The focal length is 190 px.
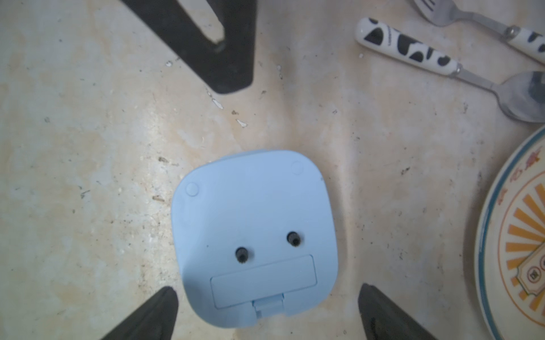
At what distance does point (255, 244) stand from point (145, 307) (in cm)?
5.2

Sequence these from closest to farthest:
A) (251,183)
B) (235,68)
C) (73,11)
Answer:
(235,68), (251,183), (73,11)

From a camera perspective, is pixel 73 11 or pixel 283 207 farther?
pixel 73 11

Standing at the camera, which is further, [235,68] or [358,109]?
[358,109]

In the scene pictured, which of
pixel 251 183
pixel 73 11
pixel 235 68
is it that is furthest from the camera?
pixel 73 11

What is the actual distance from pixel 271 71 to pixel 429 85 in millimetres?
124

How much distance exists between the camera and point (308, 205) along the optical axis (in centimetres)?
10.5

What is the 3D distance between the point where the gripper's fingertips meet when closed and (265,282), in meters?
0.01

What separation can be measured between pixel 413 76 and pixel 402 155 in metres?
0.06

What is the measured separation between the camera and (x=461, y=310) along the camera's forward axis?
0.15 m

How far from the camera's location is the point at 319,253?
4.16 inches

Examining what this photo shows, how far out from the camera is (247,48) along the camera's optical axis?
0.06 meters

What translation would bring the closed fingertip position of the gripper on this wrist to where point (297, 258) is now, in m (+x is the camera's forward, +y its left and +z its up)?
(0.010, -0.015, 0.011)

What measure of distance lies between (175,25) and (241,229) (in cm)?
8.3

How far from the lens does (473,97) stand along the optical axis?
0.15 m

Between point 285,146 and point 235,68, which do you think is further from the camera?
point 285,146

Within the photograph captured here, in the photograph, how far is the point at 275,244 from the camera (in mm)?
104

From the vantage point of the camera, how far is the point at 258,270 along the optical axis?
104mm

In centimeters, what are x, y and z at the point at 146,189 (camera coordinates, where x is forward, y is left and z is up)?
(13.7, 8.8, -0.6)

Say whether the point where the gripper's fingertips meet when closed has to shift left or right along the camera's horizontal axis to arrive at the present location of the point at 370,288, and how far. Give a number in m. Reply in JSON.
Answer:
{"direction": "right", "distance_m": 0.046}

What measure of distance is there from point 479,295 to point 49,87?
0.33 metres

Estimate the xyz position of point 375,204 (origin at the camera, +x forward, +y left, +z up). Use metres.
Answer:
(0.147, -0.082, -0.017)

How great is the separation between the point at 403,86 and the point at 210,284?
18.6cm

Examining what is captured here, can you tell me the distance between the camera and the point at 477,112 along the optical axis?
151mm

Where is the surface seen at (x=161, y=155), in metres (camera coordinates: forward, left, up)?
(0.137, 0.078, 0.017)

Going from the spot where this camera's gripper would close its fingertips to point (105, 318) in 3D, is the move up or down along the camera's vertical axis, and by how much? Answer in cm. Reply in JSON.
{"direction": "down", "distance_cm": 4.1}

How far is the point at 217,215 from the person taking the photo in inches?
3.99
